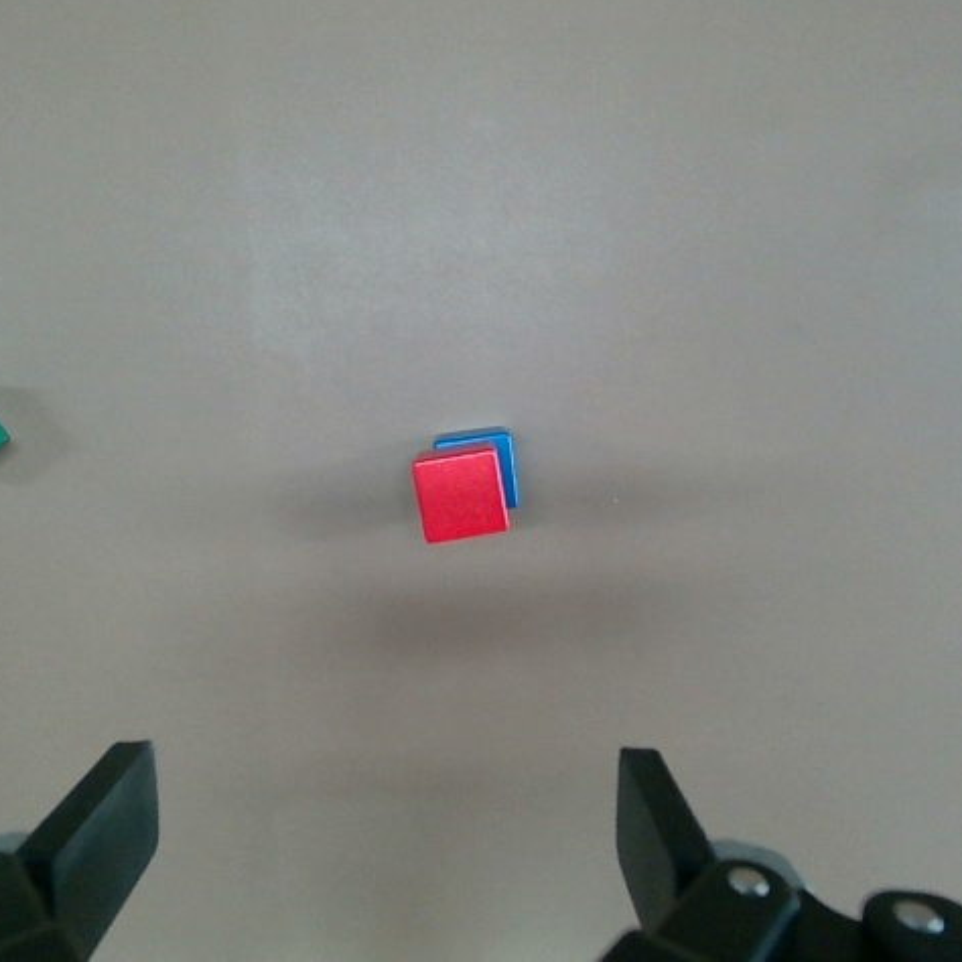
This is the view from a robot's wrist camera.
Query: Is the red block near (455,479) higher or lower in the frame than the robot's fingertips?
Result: Higher.
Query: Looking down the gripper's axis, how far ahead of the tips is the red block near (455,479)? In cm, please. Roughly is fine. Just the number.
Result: 29
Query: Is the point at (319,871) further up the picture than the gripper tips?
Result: No.
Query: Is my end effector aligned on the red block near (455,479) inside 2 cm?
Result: No.
